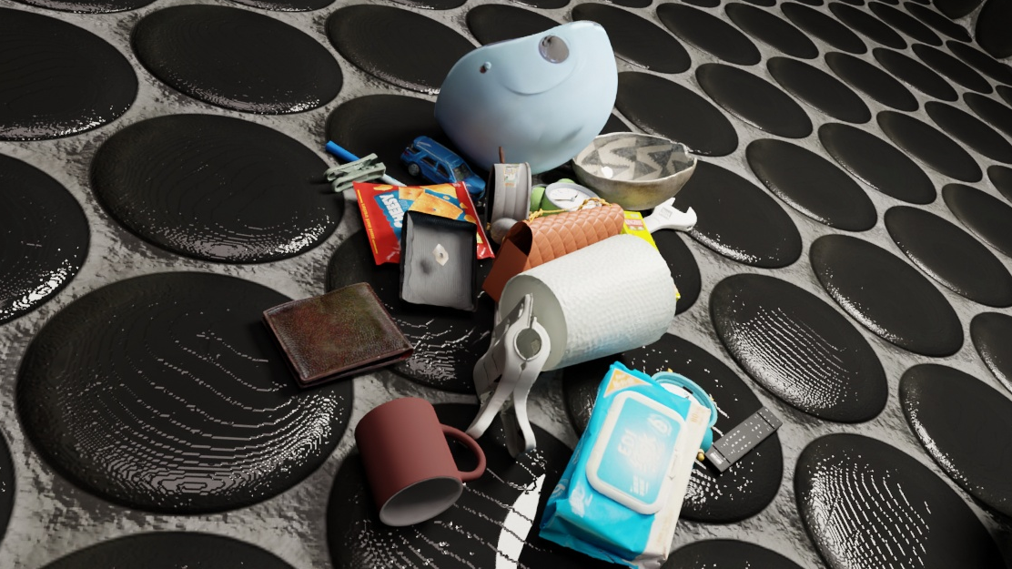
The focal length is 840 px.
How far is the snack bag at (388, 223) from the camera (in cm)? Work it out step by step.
Edge pixels: (354, 184), (494, 257)
Physical size across the view ≈ 19.0 cm
Apparent size = √((494 - 354)² + (257 - 184)²) = 158 px
Depth = focal length × physical size / apparent size = 840 × 19.0 / 158 = 101.0 cm
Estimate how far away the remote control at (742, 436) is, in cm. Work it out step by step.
Edge pixels: (710, 463), (773, 414)
Physical size across the view ≈ 9.1 cm
Apparent size = √((773 - 710)² + (463 - 414)²) = 80 px
Depth = focal length × physical size / apparent size = 840 × 9.1 / 80 = 95.5 cm
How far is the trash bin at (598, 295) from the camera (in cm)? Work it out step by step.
Edge pixels: (502, 322), (663, 258)
Physical size across the view ≈ 19.1 cm
Apparent size = √((663 - 502)² + (322 - 258)²) = 173 px
Depth = focal length × physical size / apparent size = 840 × 19.1 / 173 = 92.7 cm
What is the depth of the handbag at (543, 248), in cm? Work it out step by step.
Edge pixels: (483, 288), (623, 210)
Physical size across the view ≈ 19.0 cm
Apparent size = √((623 - 483)² + (288 - 210)²) = 160 px
Depth = focal length × physical size / apparent size = 840 × 19.0 / 160 = 99.8 cm
